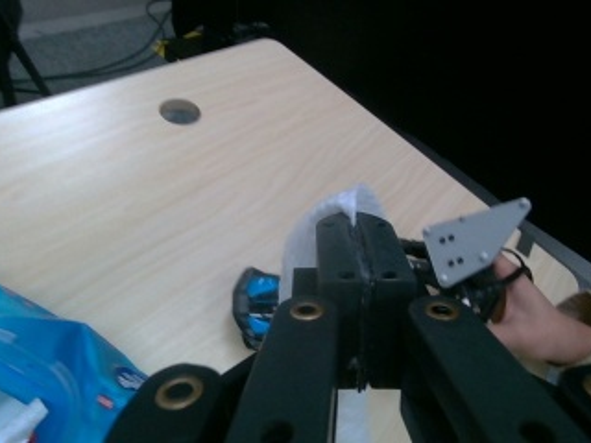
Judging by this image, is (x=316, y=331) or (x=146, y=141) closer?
(x=316, y=331)

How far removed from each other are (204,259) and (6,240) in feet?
0.543

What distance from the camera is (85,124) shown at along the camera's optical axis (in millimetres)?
450

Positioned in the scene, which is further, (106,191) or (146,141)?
(146,141)

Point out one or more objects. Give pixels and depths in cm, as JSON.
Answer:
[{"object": "pack", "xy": [4, 368], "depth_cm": 23.8}, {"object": "wipe", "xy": [338, 203], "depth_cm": 13.1}]

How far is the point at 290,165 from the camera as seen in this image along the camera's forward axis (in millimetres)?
500

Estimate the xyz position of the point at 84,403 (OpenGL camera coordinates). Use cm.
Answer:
(-13.1, -11.3, -25.2)

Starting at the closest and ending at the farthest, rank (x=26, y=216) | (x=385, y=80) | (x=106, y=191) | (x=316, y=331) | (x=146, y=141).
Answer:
(x=316, y=331) < (x=26, y=216) < (x=106, y=191) < (x=146, y=141) < (x=385, y=80)

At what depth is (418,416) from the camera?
7.3cm

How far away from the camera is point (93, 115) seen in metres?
0.461

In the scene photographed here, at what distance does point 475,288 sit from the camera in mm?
307

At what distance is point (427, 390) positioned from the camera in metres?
0.070

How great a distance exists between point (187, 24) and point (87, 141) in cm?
98.6

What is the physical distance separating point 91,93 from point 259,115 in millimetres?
201

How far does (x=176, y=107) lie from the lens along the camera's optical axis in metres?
0.505

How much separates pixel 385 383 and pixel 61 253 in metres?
0.354

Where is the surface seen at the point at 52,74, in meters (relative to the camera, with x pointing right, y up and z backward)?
(-0.848, 0.514, -1.431)

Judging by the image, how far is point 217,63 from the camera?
0.581 metres
